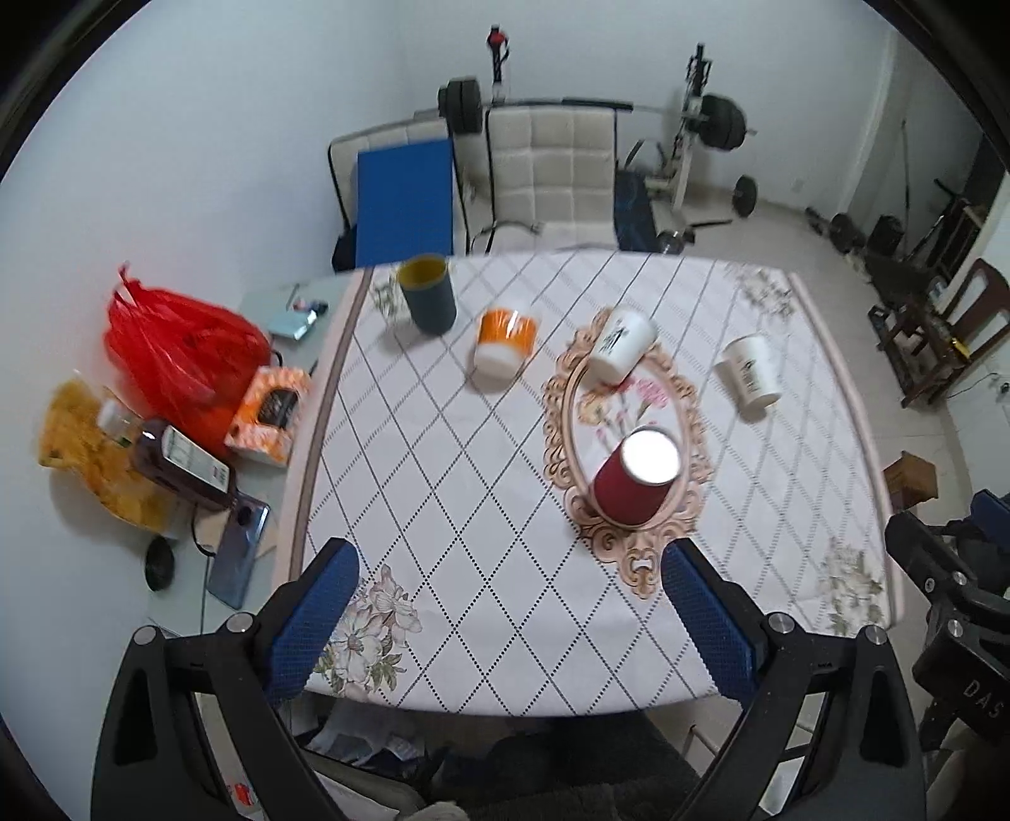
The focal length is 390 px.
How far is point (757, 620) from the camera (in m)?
0.065
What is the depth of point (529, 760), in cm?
51.3
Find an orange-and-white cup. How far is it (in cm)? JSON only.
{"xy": [505, 338], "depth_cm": 48.3}
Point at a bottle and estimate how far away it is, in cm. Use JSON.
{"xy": [184, 461], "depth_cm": 37.0}
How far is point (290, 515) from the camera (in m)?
0.456
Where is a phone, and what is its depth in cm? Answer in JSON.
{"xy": [240, 559], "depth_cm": 42.1}
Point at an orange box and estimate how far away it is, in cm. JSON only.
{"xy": [269, 413], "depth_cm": 47.1}
